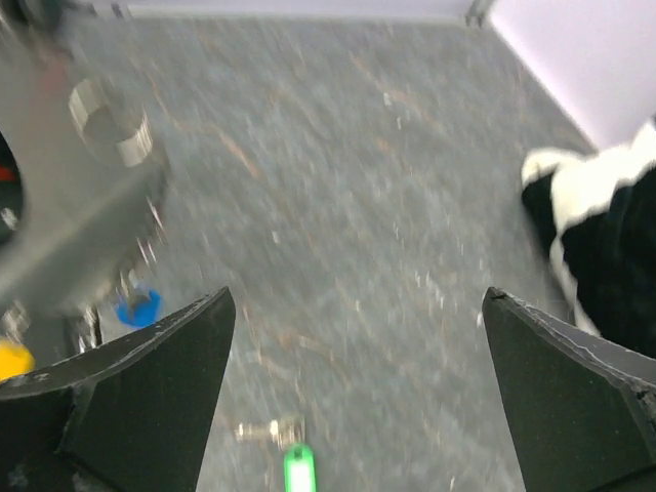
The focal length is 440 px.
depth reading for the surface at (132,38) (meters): 0.559
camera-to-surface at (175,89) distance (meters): 0.527
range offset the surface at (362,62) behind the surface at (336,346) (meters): 0.251
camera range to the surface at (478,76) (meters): 0.698
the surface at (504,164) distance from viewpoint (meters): 0.588
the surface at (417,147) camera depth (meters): 0.566
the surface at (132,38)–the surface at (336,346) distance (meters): 0.454
